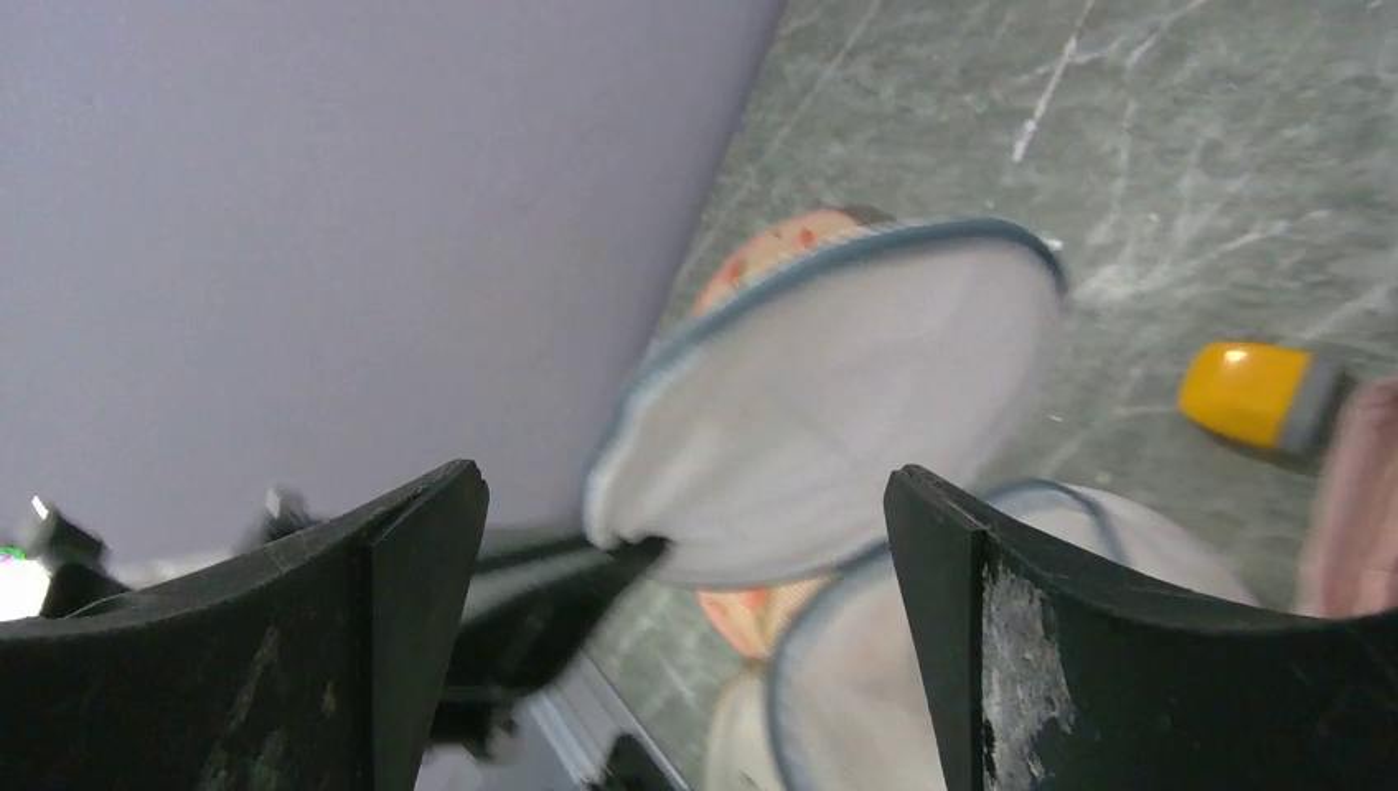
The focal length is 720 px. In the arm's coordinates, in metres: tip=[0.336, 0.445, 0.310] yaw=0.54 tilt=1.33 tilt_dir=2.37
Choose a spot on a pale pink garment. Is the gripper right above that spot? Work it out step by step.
Pale pink garment: at (1347, 585)
Where the gripper would land: (1140, 581)
Offset right in the picture ≈ 0.086 m
Offset up in the picture ≈ -0.016 m
Picture right, in the arm's axes = (cos(yaw), sin(yaw)) = (cos(0.54), sin(0.54)) = (0.858, 0.514)
Picture up, in the arm's axes = (-sin(yaw), cos(yaw)) = (-0.514, 0.858)
Move = offset right × picture right + offset up × picture up = 0.086 × (0.858, 0.514) + (-0.016) × (-0.514, 0.858) = (0.082, 0.030) m
New position = tip + move = (0.336, 0.445) + (0.082, 0.030) = (0.418, 0.475) m
Length of the move = √(0.082² + 0.030²) = 0.087 m
Lined up (within 0.02 m)? 0.087 ≥ 0.02, so no
